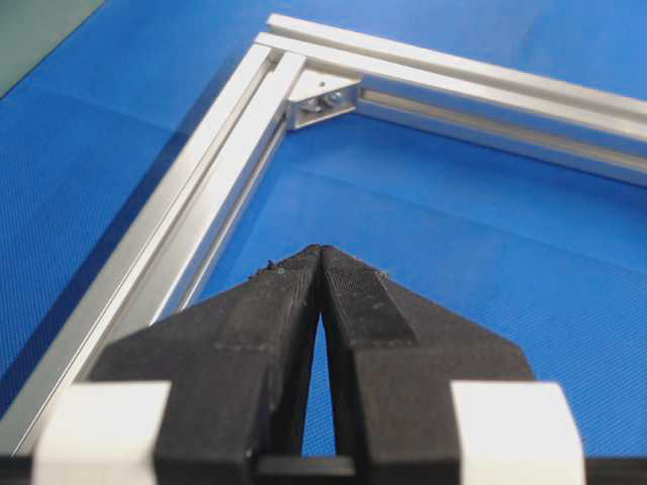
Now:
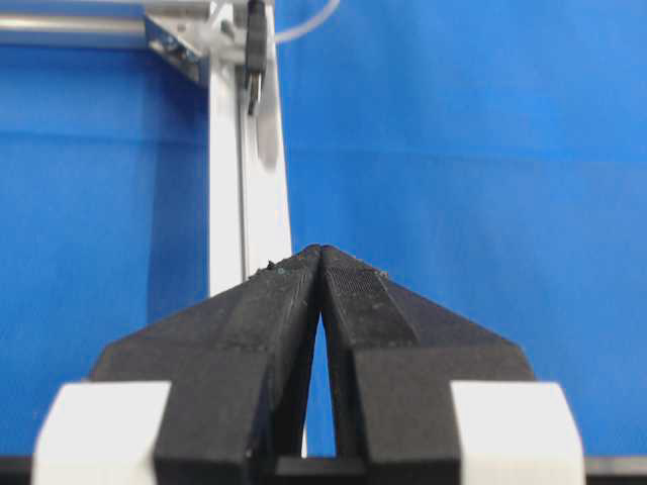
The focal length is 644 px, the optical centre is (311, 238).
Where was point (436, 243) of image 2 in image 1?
out of view
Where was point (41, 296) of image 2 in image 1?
[611, 427]
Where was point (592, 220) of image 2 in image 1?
out of view
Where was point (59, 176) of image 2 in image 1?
[613, 306]
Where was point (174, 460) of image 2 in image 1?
on the gripper
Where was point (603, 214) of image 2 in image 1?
out of view
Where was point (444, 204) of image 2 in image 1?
out of view
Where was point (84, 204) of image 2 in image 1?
[640, 342]
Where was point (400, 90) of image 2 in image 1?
out of view
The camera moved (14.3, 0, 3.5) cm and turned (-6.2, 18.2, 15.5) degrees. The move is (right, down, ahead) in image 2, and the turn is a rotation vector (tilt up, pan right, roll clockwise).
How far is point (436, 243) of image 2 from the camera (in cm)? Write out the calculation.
In image 1: out of view, so can't triangulate
Depth: about 27.9 cm
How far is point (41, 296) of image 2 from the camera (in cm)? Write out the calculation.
In image 1: (611, 427)
Lens distortion: small
Without the rotation = (611, 427) rotated by (6.2, -18.2, -15.5) degrees = (412, 289)
Parallax in x = 412 - 41 = 371 px
Pixels from centre = 412 - 311 = 101 px
Depth = (focal length * move right - pixels from centre * move ahead) / parallax = (644 * 14.3 - 101 * 3.5) / 371 = (9209.2 - 353.5) / 371 = 8855.7 / 371 = 23.9 cm
